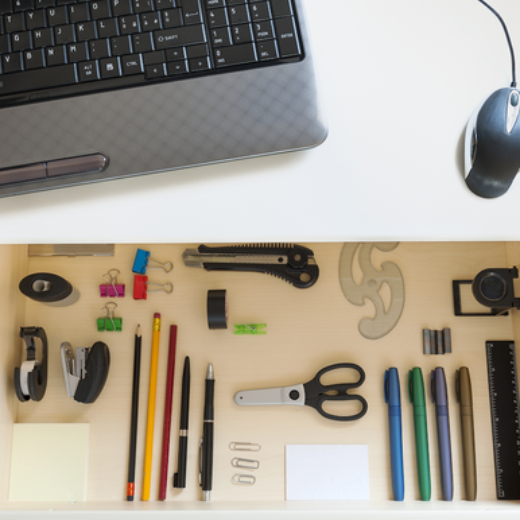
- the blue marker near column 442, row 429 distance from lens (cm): 82
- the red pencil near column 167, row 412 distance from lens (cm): 84
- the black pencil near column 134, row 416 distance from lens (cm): 84
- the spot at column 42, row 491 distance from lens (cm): 83
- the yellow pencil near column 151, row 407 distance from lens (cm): 84
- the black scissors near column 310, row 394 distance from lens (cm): 83
